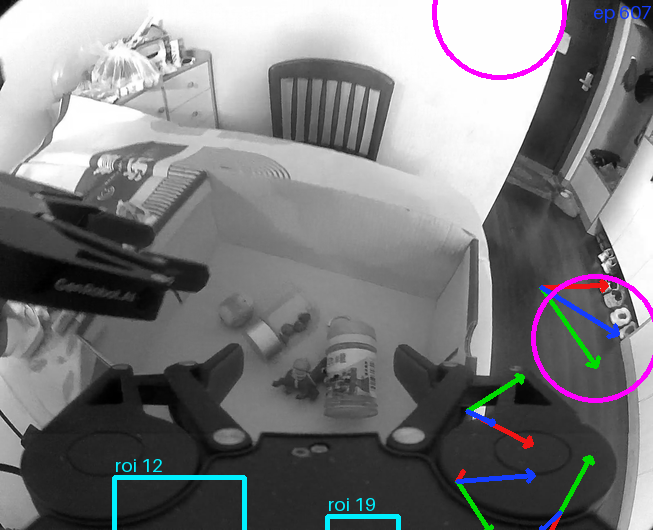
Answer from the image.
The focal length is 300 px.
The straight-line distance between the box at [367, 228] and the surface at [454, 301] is 11cm.
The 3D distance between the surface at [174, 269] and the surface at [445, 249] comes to 23cm.
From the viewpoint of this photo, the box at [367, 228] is 29cm away.
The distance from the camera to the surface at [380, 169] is 48cm.
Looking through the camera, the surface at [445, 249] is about 27cm away.
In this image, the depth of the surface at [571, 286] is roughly 135cm.
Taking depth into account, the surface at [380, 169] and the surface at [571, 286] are 166cm apart.
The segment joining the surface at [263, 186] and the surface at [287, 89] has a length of 93cm.
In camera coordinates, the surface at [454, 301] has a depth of 25cm.
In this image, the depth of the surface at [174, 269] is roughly 14cm.
